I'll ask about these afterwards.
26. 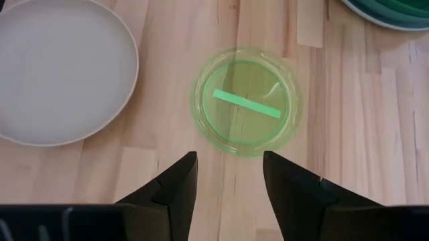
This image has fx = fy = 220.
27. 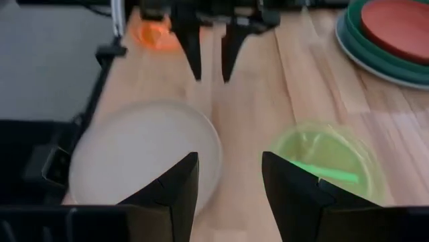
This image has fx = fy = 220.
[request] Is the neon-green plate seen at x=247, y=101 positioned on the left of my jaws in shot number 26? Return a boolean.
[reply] false
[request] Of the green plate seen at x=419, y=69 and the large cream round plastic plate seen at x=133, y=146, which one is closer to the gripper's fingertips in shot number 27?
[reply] the large cream round plastic plate
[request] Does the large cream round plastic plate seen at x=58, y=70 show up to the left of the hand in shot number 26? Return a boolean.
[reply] true
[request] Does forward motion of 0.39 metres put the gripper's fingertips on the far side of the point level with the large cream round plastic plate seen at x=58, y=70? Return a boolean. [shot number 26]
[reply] true
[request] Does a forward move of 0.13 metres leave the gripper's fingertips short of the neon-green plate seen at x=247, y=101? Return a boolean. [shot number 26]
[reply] true
